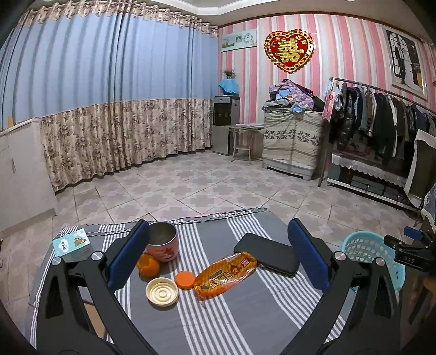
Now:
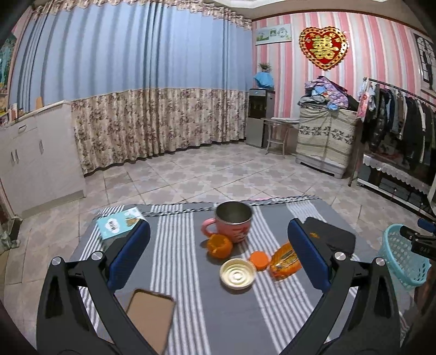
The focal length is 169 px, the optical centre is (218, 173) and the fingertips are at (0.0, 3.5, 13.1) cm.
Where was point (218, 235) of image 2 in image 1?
[146, 255]
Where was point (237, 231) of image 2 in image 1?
[161, 252]
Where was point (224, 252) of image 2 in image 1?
[150, 271]
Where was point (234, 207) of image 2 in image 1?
[162, 228]
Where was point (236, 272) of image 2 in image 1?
[162, 290]
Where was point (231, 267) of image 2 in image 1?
[158, 285]
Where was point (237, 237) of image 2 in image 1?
[163, 258]
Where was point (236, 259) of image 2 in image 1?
[161, 278]
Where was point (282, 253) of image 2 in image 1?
[210, 273]
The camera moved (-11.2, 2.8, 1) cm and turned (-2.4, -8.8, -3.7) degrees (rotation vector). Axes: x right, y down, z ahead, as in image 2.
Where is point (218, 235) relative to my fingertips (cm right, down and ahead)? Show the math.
Same point in image 1: (146, 255)
Lens distortion: too large to triangulate
Depth: about 30.8 cm
Right of the camera: about 0.1 cm
Down from the camera: about 11.8 cm
Offset = (right, down, depth) - fingertips = (0.1, 11.8, 30.8) - (0.0, 3.5, 13.1) = (0.1, 8.3, 17.7) cm
If I closed now, would that point be between the fingertips? no
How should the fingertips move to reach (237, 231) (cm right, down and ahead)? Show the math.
Same point in image 1: (161, 252)
Lens distortion: too large to triangulate
Depth: about 30.6 cm
Right of the camera: about 3.7 cm
Down from the camera: about 10.9 cm
Offset = (right, down, depth) - fingertips = (3.7, 10.9, 30.6) - (0.0, 3.5, 13.1) = (3.7, 7.4, 17.5) cm
If I closed now, would that point be between the fingertips? no
